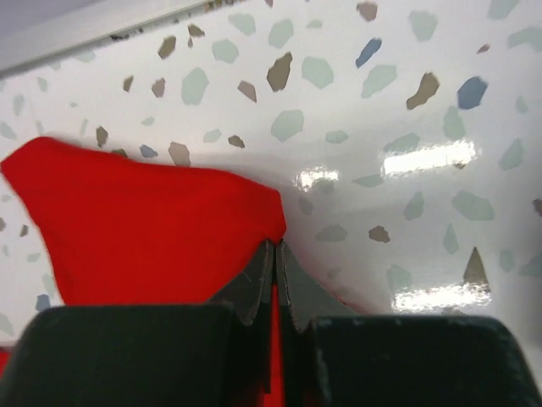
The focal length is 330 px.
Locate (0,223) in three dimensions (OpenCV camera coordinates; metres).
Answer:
(-0.194, 0.010, 0.230)

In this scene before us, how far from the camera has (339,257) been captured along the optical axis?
18.4cm

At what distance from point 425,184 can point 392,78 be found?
0.06 meters

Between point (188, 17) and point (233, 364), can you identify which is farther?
point (188, 17)

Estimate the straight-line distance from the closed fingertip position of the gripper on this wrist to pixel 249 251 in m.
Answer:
0.04

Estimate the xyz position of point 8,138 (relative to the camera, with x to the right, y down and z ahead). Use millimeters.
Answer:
(-179, -47, 219)

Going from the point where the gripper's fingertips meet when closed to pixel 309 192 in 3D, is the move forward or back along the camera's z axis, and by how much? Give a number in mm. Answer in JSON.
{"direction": "forward", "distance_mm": 34}

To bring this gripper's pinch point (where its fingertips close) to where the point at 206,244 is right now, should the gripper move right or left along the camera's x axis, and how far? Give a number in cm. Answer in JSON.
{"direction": "left", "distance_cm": 4.0}

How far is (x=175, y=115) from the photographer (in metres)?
0.19

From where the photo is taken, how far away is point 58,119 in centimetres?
21.0

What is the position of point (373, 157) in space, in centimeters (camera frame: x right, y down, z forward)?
(5.0, -2.7, 17.4)

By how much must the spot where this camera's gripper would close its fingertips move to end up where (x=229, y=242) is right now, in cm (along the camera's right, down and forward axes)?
(-2.6, 0.1, 3.9)

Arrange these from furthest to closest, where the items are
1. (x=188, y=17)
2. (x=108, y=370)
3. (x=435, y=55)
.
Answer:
(x=188, y=17)
(x=435, y=55)
(x=108, y=370)

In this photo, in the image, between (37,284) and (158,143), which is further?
(37,284)

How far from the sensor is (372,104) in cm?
17.1

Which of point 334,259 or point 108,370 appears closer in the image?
point 108,370

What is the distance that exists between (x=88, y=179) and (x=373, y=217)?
0.555ft

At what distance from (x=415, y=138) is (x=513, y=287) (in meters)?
0.09

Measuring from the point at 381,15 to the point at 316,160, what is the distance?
0.08 m

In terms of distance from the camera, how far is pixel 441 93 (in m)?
0.16

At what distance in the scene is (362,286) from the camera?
0.603 feet

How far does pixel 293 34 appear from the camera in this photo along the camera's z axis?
174mm

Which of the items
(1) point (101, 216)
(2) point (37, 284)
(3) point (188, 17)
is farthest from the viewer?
(2) point (37, 284)

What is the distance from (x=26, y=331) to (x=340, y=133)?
16.3 centimetres

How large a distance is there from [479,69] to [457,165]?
0.05 metres

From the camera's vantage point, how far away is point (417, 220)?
0.569 feet

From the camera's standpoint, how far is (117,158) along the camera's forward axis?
199 mm
